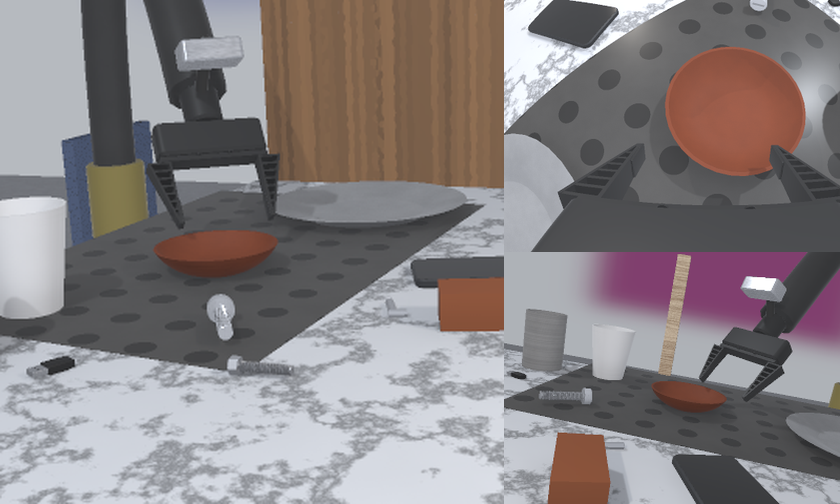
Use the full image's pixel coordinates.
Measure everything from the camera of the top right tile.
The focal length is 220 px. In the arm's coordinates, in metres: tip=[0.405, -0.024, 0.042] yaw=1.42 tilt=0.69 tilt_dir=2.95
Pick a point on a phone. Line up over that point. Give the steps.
Phone: pixel (573, 22)
Going straight down, the gripper lands at: (706, 158)
Offset right in the picture: about -0.182 m
Offset up in the picture: about 0.179 m
Picture right, in the arm's axes = (cos(yaw), sin(yaw)) = (cos(1.42), sin(1.42)) = (0.150, 0.989)
Picture up, in the arm's axes = (-sin(yaw), cos(yaw)) = (-0.989, 0.150)
Move = offset right * picture right + offset up * picture up = -0.182 * (0.150, 0.989) + 0.179 * (-0.989, 0.150) = (-0.204, -0.153) m
New position = tip + move = (0.405, -0.024) + (-0.204, -0.153) = (0.201, -0.177) m
Distance to move = sqrt((-0.204)^2 + (-0.153)^2) = 0.255 m
Lined up to begin with (within 0.02 m)? 0.255 >= 0.02, so no
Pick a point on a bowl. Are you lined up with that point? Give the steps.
Bowl: pixel (734, 110)
Going straight down, the gripper lands at: (706, 158)
Offset right in the picture: about 0.026 m
Offset up in the picture: about 0.049 m
Picture right, in the arm's axes = (cos(yaw), sin(yaw)) = (cos(1.42), sin(1.42)) = (0.150, 0.989)
Picture up, in the arm's axes = (-sin(yaw), cos(yaw)) = (-0.989, 0.150)
Move = offset right * picture right + offset up * picture up = 0.026 * (0.150, 0.989) + 0.049 * (-0.989, 0.150) = (-0.045, 0.033) m
New position = tip + move = (0.405, -0.024) + (-0.045, 0.033) = (0.360, 0.009) m
Distance to move = sqrt((-0.045)^2 + 0.033^2) = 0.056 m
Lined up (within 0.02 m)? 0.056 >= 0.02, so no
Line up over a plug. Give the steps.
Plug: pixel (836, 1)
Going straight down, the gripper lands at: (706, 158)
Offset right in the picture: about 0.208 m
Offset up in the picture: about 0.250 m
Picture right, in the arm's axes = (cos(yaw), sin(yaw)) = (cos(1.42), sin(1.42)) = (0.150, 0.989)
Picture up, in the arm's axes = (-sin(yaw), cos(yaw)) = (-0.989, 0.150)
Move = offset right * picture right + offset up * picture up = 0.208 * (0.150, 0.989) + 0.250 * (-0.989, 0.150) = (-0.216, 0.243) m
New position = tip + move = (0.405, -0.024) + (-0.216, 0.243) = (0.189, 0.219) m
Distance to move = sqrt((-0.216)^2 + 0.243^2) = 0.325 m
Lined up to begin with (within 0.02 m)? 0.325 >= 0.02, so no
